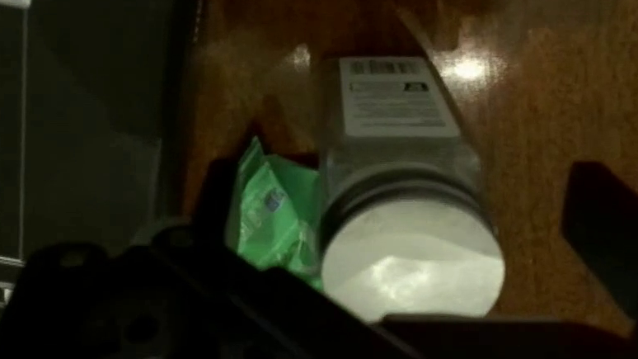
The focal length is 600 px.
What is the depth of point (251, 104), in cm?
23.7
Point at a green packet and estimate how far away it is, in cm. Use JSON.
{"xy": [271, 224], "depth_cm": 22.6}
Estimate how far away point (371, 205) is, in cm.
13.3
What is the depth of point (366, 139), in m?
0.157
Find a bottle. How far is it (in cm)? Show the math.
Pixel: (410, 259)
Opposite edges: (322, 191), (481, 183)
Size in pixels = √((481 − 322)² + (191 − 183)²) = 159 px
Actual size ≈ 3.8 cm
Depth = focal length × actual size ÷ size in pixels = 600 × 3.8 ÷ 159 = 14.3 cm
